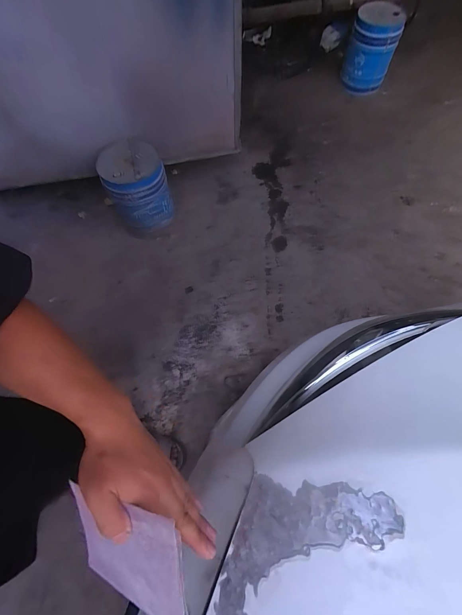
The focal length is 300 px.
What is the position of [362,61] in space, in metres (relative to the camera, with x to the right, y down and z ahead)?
(0.694, -1.304, 1.570)

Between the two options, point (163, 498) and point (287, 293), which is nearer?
point (163, 498)

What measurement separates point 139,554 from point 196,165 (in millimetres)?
1522

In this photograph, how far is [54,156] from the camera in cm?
128.0

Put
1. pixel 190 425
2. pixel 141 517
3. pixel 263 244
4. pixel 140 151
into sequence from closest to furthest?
1. pixel 141 517
2. pixel 190 425
3. pixel 140 151
4. pixel 263 244

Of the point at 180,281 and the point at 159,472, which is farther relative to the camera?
the point at 180,281

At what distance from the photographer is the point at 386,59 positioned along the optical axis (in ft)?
5.228

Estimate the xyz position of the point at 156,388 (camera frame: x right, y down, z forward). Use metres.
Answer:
(-0.304, 0.332, 1.211)

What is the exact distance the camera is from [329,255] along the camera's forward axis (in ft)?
4.780

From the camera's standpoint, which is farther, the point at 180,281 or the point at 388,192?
the point at 388,192

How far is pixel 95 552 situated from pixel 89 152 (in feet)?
4.524

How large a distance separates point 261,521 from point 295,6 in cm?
186.2

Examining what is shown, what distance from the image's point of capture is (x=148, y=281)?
1452mm

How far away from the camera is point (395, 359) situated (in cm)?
39.9

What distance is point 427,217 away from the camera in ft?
4.869

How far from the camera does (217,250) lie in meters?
1.440

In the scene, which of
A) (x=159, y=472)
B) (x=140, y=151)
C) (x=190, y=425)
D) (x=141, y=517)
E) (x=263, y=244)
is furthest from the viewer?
(x=263, y=244)

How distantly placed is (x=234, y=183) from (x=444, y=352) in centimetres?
142.2

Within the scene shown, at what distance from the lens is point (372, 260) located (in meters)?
1.416

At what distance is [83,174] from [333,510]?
59.03 inches

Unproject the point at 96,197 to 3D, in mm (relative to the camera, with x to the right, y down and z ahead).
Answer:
(-688, -563, 1524)

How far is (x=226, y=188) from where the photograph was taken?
1.587m

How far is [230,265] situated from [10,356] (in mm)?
1136
